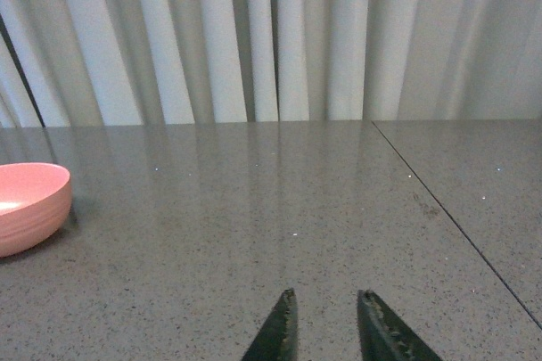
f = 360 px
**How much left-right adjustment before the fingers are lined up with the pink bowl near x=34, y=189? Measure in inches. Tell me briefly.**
11.2in left, roughly.

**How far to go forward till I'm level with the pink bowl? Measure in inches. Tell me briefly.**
Around 10.7in forward.

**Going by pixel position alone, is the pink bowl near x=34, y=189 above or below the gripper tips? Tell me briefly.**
The pink bowl near x=34, y=189 appears above the gripper tips in the picture.

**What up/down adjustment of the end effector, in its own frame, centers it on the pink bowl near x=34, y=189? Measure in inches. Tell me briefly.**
It's 3.8in down.

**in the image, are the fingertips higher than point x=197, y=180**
No.

